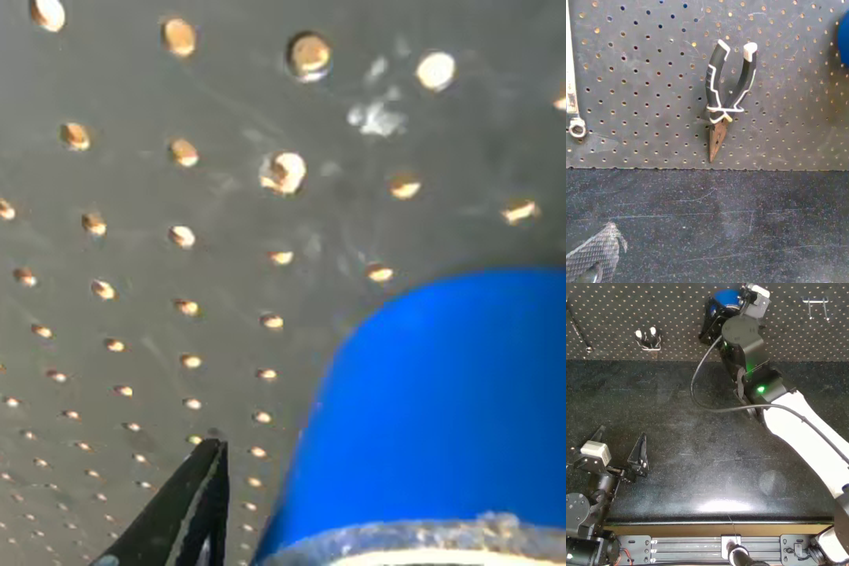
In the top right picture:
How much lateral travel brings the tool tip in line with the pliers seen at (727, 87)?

2.6 centimetres to the left.

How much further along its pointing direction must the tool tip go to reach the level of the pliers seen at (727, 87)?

25.6 centimetres.

